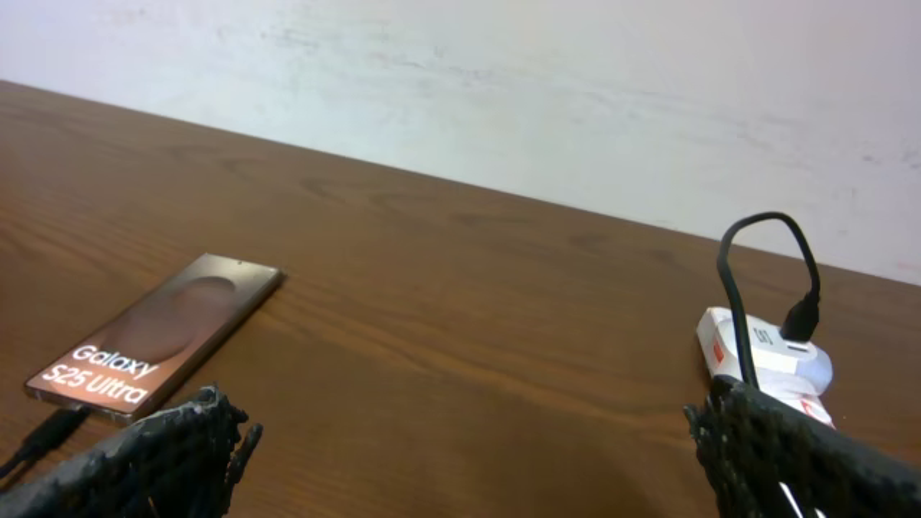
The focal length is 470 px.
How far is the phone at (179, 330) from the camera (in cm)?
30.8
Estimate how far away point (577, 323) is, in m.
0.39
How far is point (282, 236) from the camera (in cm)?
44.8
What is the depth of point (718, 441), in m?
0.08
